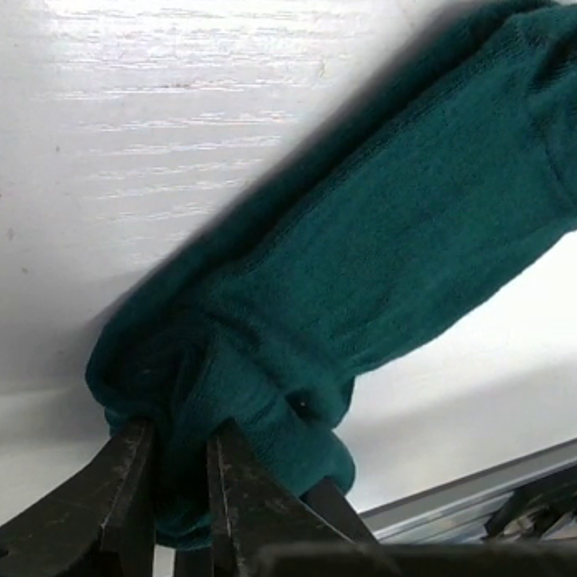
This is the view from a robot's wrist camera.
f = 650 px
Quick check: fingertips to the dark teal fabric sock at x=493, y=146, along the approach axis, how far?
37mm.
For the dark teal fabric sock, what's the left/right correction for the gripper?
Right by 66mm.
